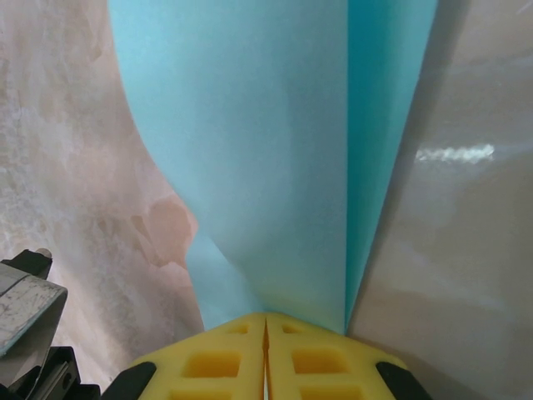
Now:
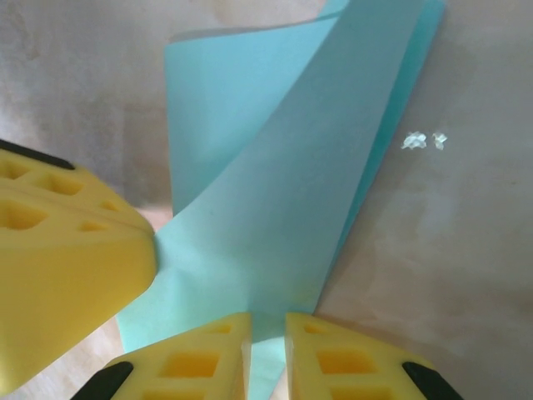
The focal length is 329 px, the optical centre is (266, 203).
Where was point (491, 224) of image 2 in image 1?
out of view
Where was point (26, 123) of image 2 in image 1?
[86, 135]
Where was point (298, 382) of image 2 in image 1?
on the gripper
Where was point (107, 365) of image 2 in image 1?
on the gripper
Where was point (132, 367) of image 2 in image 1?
on the gripper
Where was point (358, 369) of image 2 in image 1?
on the gripper
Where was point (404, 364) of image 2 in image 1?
on the gripper
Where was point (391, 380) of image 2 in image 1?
on the gripper
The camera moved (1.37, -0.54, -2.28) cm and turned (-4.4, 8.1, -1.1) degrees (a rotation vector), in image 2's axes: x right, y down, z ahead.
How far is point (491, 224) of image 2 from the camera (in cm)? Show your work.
Match in image 1: out of view, so can't triangulate
Estimated depth ~ 6.5 cm
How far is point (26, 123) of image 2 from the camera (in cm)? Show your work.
Match in image 1: (86, 135)
Lens distortion: small
With the camera's turn undone = (86, 135) rotated by (4.4, -8.1, 1.1) degrees = (17, 96)
Shift in y = 96 - 123 = -27 px
Pixels from centre = 96 - 203 = -107 px
Depth = (focal length * move down - pixels from centre * move ahead) / shift = (329 * (-0.54) - (-107) * (-2.28)) / (-27) = (-177.66 - 243.96) / (-27) = -421.62 / (-27) = 15.6 cm
